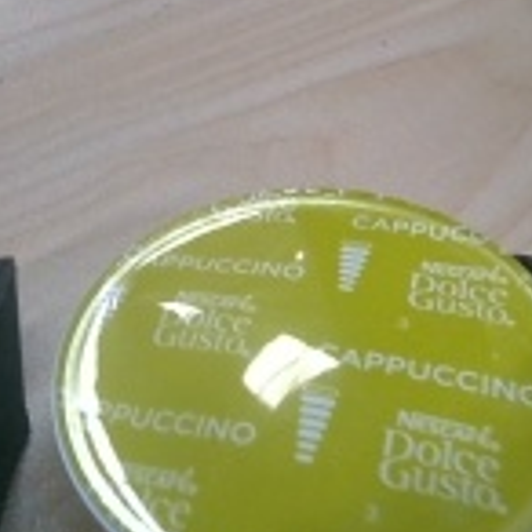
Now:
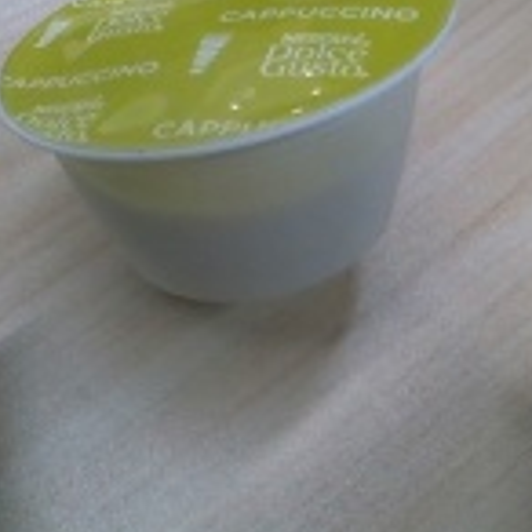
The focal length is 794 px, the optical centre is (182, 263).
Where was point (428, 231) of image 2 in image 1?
hidden
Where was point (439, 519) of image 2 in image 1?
out of view
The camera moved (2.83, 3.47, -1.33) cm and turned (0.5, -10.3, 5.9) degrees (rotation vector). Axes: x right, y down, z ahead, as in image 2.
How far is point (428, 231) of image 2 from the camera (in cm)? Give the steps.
In image 1: hidden, so can't triangulate
Depth ≈ 12.1 cm
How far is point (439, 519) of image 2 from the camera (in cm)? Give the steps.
In image 1: out of view, so can't triangulate
Depth ≈ 10.0 cm
